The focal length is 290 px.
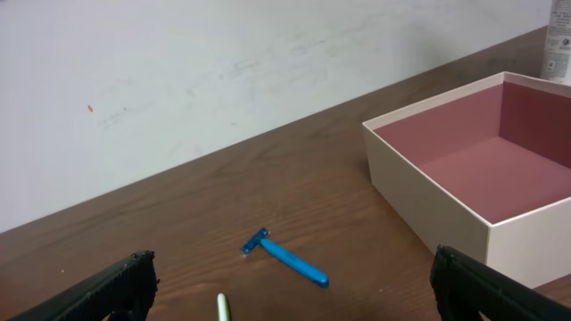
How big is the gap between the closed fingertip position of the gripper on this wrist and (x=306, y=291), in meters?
0.207

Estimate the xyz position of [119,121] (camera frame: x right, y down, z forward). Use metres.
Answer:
(-0.317, -0.074, 0.545)

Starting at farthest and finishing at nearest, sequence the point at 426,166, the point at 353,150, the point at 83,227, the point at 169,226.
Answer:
the point at 83,227 → the point at 353,150 → the point at 169,226 → the point at 426,166

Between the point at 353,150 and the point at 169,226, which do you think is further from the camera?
the point at 353,150

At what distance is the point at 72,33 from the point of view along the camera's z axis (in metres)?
0.471

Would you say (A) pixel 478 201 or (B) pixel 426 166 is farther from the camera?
(B) pixel 426 166

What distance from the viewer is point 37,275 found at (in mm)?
423

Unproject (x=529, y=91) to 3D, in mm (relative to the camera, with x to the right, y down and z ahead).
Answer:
(267, -77, 316)

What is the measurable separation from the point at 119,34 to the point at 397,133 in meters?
0.476

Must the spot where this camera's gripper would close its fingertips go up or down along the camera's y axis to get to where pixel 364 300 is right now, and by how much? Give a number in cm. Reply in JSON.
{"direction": "down", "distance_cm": 9.0}

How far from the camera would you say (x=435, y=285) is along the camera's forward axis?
0.308 feet

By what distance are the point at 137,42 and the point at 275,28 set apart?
0.803 ft

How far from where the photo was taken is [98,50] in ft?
1.603

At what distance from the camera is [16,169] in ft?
1.757

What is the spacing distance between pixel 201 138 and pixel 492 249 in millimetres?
527

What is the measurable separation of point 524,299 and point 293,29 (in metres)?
0.567

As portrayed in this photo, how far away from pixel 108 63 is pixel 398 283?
55.3 cm

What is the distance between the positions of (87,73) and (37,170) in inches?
8.63

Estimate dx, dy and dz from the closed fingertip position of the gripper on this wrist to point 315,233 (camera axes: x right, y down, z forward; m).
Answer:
(0.034, 0.051, 0.246)

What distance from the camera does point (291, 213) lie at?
383mm

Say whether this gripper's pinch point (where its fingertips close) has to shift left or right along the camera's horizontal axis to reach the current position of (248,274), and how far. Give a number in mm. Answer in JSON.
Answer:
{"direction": "left", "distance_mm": 42}

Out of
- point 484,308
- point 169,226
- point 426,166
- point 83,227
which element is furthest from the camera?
point 83,227

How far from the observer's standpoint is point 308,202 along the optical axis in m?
0.391

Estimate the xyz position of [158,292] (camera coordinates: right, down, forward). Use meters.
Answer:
(-0.148, 0.151, 0.330)

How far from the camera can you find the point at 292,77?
0.592 metres

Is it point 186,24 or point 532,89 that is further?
point 186,24

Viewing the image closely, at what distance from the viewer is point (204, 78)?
0.551m
